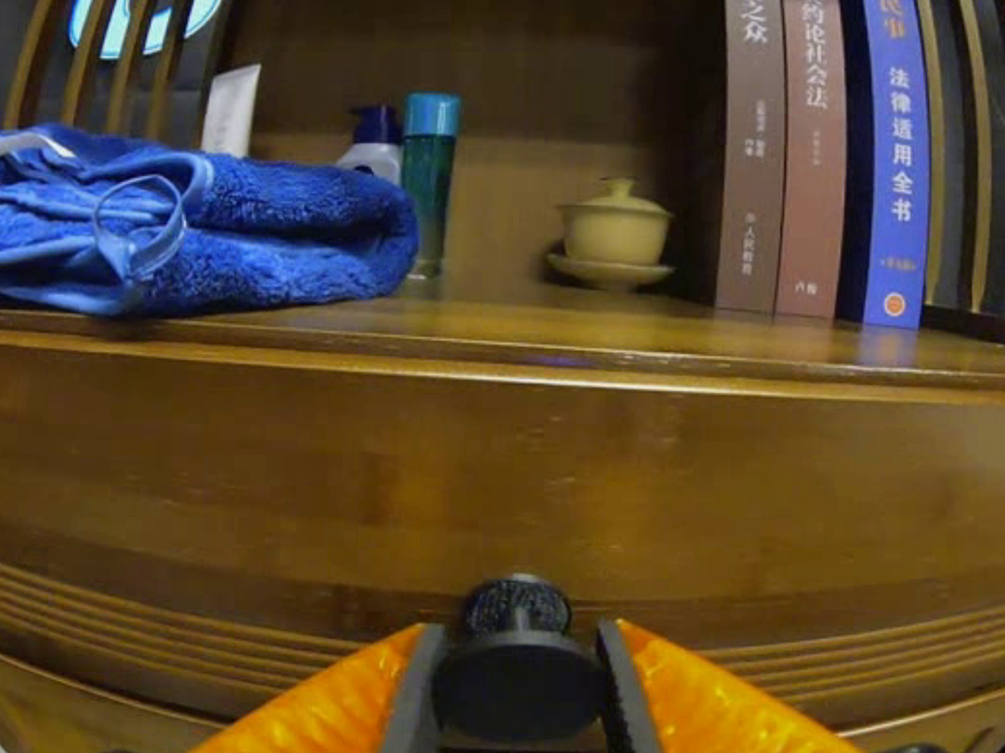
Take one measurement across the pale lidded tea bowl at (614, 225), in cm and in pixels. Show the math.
True span ~ 6.9 cm
Edge pixels: (563, 217), (663, 253)
Span in pixels = sqrt((663 - 563)**2 + (253 - 217)**2) = 106 px
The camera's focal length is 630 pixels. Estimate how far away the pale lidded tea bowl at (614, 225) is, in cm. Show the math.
Depth = focal length * true span / span in pixels = 630 * 6.9 / 106 = 41.0 cm
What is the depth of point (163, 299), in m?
0.14
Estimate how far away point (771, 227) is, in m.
0.32
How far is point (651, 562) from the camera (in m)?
0.15
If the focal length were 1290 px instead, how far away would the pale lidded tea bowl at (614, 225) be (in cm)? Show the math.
Depth = focal length * true span / span in pixels = 1290 * 6.9 / 106 = 84.0 cm
